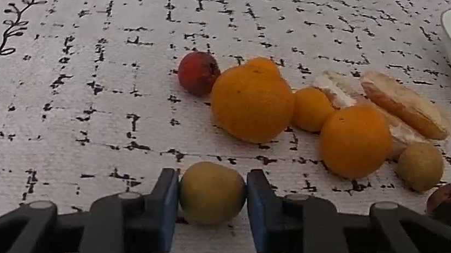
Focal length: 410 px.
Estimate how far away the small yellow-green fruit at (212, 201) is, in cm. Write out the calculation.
Physical size: about 2.4 cm
Opposite edges: (212, 162), (212, 225)
Apparent size = 225 - 162 = 63 px
Depth = focal length * physical size / apparent size = 410 * 2.4 / 63 = 15.6 cm
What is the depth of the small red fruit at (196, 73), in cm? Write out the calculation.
Physical size: about 2.5 cm
Opposite edges: (187, 92), (208, 52)
Apparent size = sqrt((208 - 187)^2 + (92 - 52)^2) = 45 px
Depth = focal length * physical size / apparent size = 410 * 2.5 / 45 = 22.8 cm
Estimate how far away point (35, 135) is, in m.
0.178
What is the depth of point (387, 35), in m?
0.343
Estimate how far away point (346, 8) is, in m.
0.376
